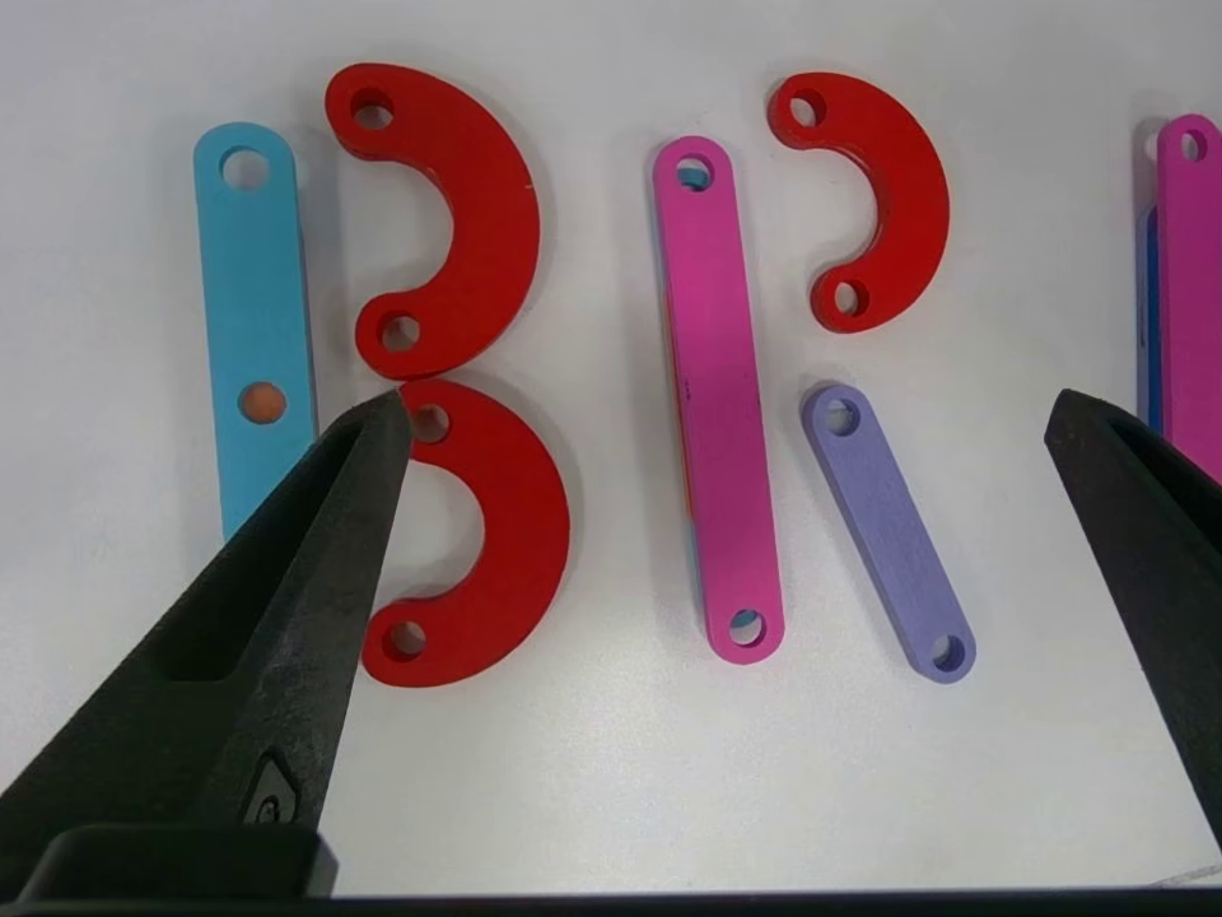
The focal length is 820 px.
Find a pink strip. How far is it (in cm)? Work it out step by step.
Pixel: (710, 322)
Endpoints: (689, 136), (748, 663)
Apparent size = √((748 − 689)² + (663 − 136)²) = 530 px
Real size ≈ 13.3 cm
Distance from the camera = focal length × real size ÷ apparent size = 820 × 13.3 ÷ 530 = 20.6 cm
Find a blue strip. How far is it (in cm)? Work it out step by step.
Pixel: (247, 218)
Endpoints: (206, 332), (307, 323)
Apparent size = √((307 − 206)² + (332 − 323)²) = 101 px
Real size ≈ 2.1 cm
Distance from the camera = focal length × real size ÷ apparent size = 820 × 2.1 ÷ 101 = 17.0 cm
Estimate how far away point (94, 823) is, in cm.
6.1
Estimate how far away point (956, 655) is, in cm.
22.6
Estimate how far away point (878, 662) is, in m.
0.226
